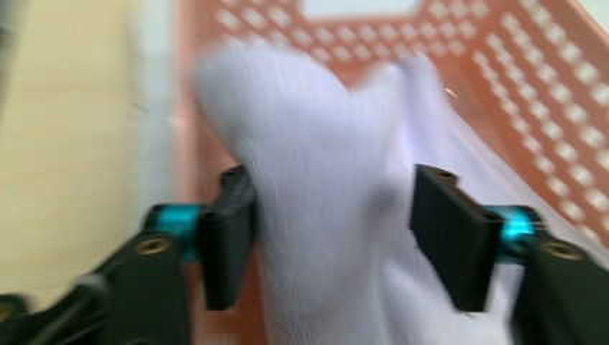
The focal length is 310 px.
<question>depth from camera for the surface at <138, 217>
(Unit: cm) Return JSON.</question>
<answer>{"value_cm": 18}</answer>
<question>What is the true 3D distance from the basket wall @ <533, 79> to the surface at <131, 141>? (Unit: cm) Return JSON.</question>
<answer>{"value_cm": 26}</answer>
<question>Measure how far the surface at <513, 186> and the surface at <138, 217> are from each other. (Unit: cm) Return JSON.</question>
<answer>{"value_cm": 24}</answer>
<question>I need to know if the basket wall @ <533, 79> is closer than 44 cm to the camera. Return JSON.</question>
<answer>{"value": true}</answer>
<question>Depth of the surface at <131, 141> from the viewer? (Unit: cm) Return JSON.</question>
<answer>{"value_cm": 20}</answer>
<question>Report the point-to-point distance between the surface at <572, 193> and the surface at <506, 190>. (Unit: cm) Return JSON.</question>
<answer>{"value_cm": 3}</answer>
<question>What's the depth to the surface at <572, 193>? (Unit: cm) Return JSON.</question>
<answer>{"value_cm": 18}</answer>
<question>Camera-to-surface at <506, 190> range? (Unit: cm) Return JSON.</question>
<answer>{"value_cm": 21}</answer>
